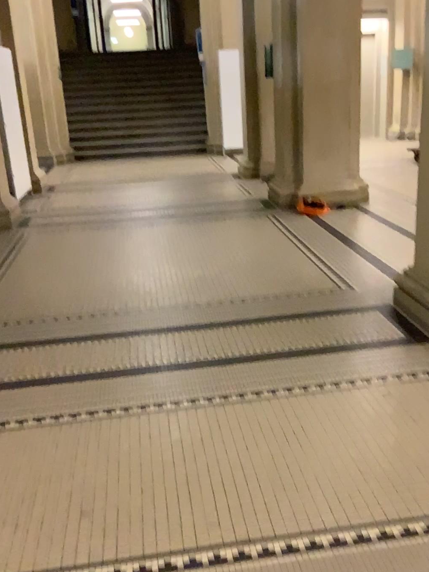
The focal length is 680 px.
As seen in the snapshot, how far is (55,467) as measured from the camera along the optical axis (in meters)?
2.76

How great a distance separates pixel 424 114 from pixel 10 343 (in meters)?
2.77

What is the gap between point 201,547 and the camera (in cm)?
221

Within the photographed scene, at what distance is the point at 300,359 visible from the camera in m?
3.69

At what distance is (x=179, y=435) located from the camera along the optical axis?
295 cm

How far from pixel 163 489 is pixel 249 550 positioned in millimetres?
496

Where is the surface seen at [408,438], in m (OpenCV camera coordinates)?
(0.81, 0.64, 2.78)

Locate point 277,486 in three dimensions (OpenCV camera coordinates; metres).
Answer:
(0.24, 0.75, 2.51)

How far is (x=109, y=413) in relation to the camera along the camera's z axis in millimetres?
3212

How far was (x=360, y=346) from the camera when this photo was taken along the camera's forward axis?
12.5ft

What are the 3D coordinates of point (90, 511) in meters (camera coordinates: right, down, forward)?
(-0.45, 0.82, 2.45)

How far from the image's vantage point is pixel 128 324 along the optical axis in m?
4.43

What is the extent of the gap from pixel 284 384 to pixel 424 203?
139cm

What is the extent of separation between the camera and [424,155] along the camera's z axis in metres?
3.82

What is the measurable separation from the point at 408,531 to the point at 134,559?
909mm

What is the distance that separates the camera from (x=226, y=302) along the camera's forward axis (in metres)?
4.73
